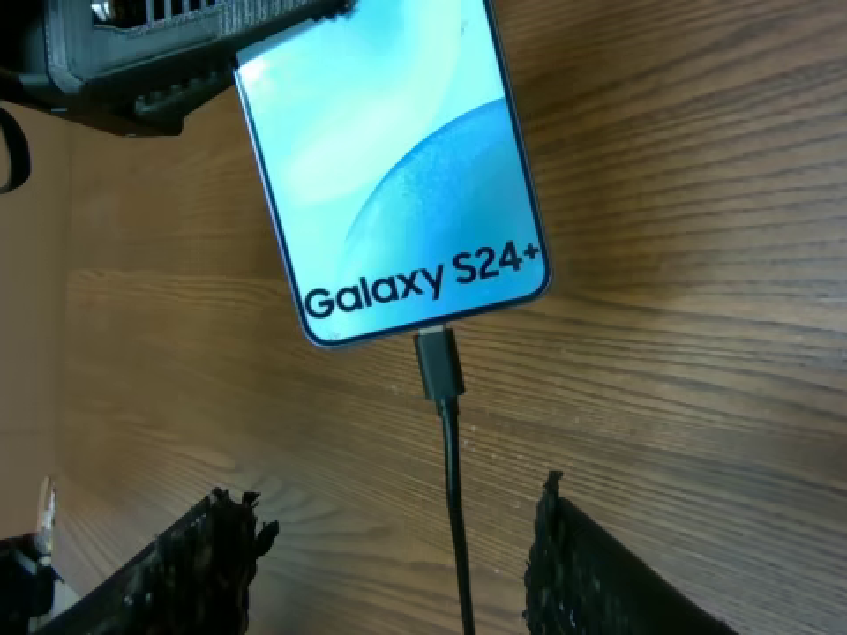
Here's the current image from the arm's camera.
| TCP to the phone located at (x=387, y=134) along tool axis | 9.9 cm |
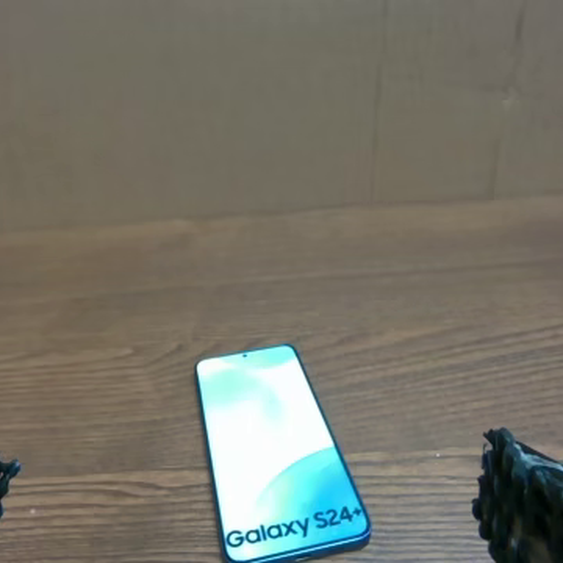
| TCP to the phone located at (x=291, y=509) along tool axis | 11.4 cm |
